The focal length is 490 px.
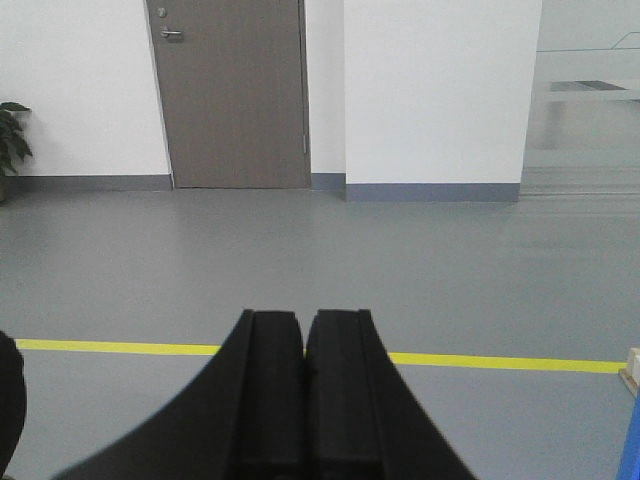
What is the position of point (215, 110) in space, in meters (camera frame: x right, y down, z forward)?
(-0.566, -0.660, 3.024)

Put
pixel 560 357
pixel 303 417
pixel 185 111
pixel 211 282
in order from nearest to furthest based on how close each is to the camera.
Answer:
pixel 303 417 < pixel 560 357 < pixel 211 282 < pixel 185 111

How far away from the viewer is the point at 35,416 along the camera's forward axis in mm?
1380

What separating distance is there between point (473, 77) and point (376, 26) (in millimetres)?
558

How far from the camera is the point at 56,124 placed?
3.180 meters

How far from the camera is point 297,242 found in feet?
7.781

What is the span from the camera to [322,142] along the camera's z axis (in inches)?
118.21

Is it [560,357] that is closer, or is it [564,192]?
[560,357]

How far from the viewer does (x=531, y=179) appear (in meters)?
2.779

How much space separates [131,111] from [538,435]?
9.091 ft

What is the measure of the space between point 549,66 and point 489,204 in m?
0.763

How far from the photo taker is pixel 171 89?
9.877 ft

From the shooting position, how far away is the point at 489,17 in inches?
95.74

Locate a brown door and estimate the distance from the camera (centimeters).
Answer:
(231, 94), 297.5 centimeters

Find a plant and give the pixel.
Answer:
(11, 136)

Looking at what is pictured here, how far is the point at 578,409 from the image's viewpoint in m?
1.305

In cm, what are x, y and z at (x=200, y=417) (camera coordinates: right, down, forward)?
(-1.8, 3.3, 8.4)

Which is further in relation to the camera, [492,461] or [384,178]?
[384,178]

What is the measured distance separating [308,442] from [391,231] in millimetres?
2382
